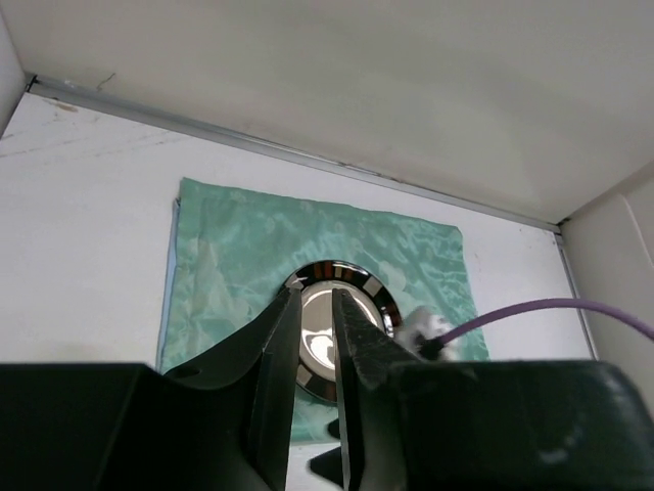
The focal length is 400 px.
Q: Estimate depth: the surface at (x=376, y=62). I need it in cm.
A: ~61.0cm
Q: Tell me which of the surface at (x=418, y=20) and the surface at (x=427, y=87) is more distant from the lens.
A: The surface at (x=427, y=87)
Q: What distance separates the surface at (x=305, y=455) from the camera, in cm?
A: ~53.0cm
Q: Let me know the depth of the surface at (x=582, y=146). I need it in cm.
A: ~78.3cm
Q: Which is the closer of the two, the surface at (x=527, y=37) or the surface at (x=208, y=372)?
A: The surface at (x=208, y=372)
